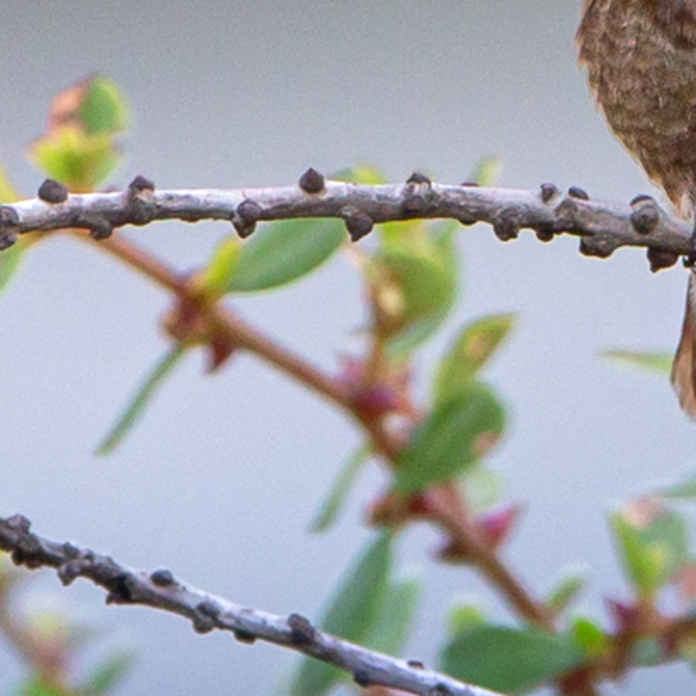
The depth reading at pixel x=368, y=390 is 23 centimeters.
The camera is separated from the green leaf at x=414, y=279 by 23 centimeters.
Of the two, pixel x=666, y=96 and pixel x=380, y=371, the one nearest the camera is pixel x=380, y=371.
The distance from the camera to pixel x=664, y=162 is 28 centimeters.
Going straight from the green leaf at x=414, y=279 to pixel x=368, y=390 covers 1 centimeter.
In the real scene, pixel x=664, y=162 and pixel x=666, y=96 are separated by 1 centimeter, point to point.
